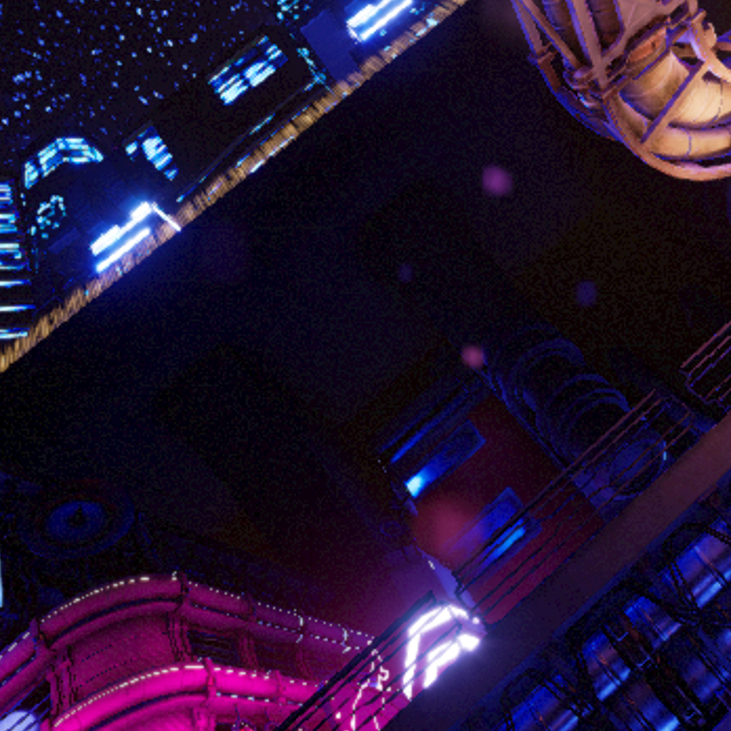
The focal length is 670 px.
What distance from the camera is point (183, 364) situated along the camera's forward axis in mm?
68271

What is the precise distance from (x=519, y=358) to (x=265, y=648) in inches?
1049

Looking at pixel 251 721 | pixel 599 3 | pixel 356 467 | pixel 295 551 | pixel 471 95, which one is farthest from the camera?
pixel 356 467

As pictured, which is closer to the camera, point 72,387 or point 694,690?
point 694,690

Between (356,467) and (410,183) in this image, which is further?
(356,467)

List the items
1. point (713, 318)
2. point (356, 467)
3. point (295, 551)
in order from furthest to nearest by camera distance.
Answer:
point (356, 467)
point (295, 551)
point (713, 318)

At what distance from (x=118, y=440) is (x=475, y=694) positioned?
213ft

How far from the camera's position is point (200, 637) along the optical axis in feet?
121

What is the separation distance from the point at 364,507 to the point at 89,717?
128 feet

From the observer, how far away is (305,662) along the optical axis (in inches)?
1673

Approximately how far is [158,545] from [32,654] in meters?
6.57

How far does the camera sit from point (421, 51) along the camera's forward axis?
2617 inches

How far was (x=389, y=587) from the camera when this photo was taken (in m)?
52.5

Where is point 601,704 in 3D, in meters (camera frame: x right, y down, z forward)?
(3.79, 5.29, 10.85)

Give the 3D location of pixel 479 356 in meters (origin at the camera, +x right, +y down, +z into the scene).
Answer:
(11.22, -1.10, 64.16)

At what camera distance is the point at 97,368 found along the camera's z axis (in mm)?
67817

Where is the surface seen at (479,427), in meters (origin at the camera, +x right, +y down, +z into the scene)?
(11.59, 5.87, 66.73)

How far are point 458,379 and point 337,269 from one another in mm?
16839

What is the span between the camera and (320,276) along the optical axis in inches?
2672

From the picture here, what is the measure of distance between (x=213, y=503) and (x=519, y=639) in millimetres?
74931

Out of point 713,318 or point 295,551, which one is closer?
point 713,318

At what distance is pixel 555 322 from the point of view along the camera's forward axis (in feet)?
245

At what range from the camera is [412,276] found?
65574mm
